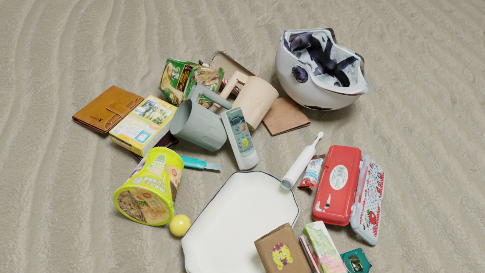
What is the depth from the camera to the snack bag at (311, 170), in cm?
77.1
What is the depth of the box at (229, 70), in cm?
91.5
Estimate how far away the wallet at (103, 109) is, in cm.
80.1
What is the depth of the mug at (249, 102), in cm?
82.7
